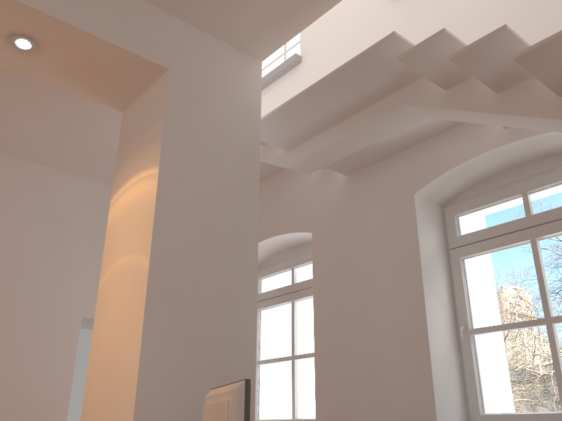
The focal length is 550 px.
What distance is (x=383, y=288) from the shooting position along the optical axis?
405 centimetres

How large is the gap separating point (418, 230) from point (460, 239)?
0.35 meters

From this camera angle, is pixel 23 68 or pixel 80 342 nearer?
pixel 23 68

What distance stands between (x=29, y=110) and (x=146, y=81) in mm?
1601

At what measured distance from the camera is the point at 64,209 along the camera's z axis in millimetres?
5333

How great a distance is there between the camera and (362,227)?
4376 millimetres

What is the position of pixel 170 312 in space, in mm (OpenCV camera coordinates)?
(-565, 521, 2792)

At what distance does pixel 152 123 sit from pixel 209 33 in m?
0.77

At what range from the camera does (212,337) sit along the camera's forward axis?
2.92 meters

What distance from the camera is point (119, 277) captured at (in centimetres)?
304

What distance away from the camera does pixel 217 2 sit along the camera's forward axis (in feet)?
10.8

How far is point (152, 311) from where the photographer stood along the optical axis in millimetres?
2730

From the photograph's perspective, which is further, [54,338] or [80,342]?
[80,342]

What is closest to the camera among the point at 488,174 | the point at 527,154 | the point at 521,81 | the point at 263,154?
the point at 521,81

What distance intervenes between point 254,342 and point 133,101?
1.74 metres

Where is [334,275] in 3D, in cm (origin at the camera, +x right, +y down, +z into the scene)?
(44, 53, 448)

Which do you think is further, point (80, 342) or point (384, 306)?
point (80, 342)

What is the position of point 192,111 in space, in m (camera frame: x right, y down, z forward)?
(-0.53, -0.60, 3.27)

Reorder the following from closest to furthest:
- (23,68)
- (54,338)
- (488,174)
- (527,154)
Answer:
(23,68), (527,154), (488,174), (54,338)

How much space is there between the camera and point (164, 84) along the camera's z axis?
3.25 m

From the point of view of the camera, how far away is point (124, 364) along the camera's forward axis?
2.73 meters

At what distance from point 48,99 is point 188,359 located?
8.46 feet

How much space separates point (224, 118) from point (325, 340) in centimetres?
201
